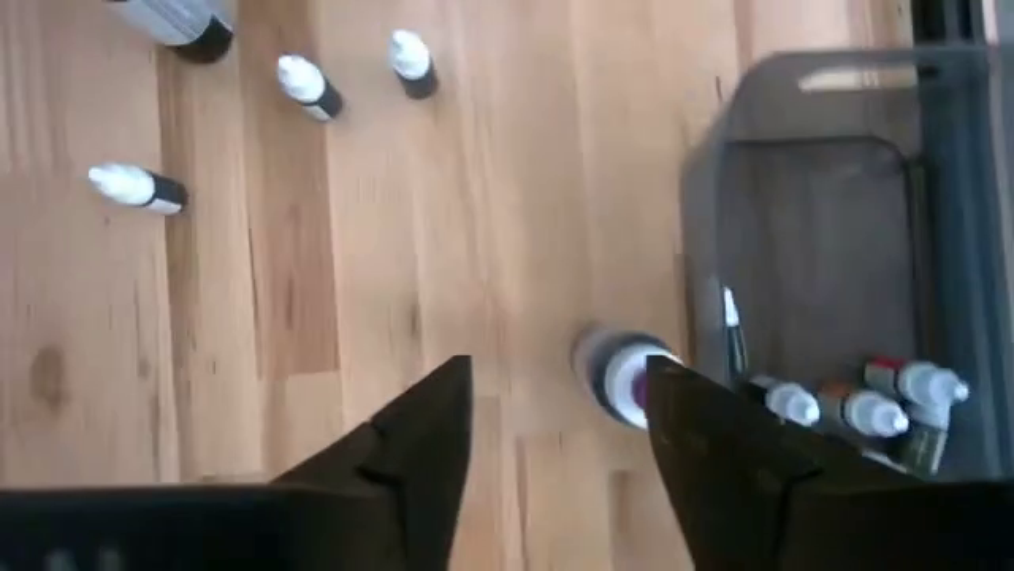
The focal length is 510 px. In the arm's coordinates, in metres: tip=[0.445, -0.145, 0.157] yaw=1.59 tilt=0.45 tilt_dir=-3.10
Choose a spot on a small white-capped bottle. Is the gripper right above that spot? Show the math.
Small white-capped bottle: pixel (789, 402)
Where the gripper would land: (538, 349)
Gap right in the picture ≈ 0.108 m
Gap up in the picture ≈ -0.021 m
Picture right, in the arm's axes = (cos(yaw), sin(yaw)) = (cos(1.59), sin(1.59)) = (-0.019, 1.000)
Picture up, in the arm's axes = (-sin(yaw), cos(yaw)) = (-1.000, -0.019)
Move = gap right · picture right + gap up · picture up = 0.108 · (-0.019, 1.000) + (-0.021) · (-1.000, -0.019) = (0.019, 0.108) m
New position = tip + move = (0.445, -0.145) + (0.019, 0.108) = (0.464, -0.037) m
Length of the move = √(0.019² + 0.108²) = 0.110 m
Lined up (within 0.02 m)? 0.110 ≥ 0.02, so no
